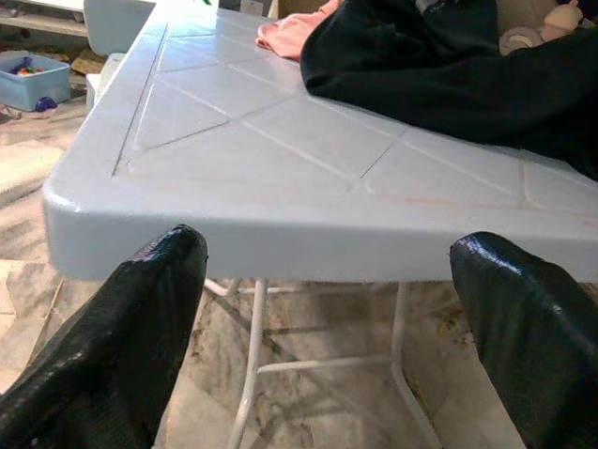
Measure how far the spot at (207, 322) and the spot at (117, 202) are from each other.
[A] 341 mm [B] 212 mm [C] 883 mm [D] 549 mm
[C] 883 mm
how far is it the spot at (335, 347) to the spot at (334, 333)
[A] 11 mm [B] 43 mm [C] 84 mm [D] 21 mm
[B] 43 mm
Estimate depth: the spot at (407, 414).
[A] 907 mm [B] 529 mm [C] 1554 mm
[A] 907 mm
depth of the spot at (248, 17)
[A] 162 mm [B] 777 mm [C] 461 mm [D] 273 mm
[B] 777 mm
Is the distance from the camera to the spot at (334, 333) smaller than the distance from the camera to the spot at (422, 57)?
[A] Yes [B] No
[B] No
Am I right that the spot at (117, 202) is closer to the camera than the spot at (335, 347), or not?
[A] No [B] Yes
[B] Yes
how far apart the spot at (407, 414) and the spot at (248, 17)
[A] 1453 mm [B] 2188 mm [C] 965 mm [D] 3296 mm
[C] 965 mm
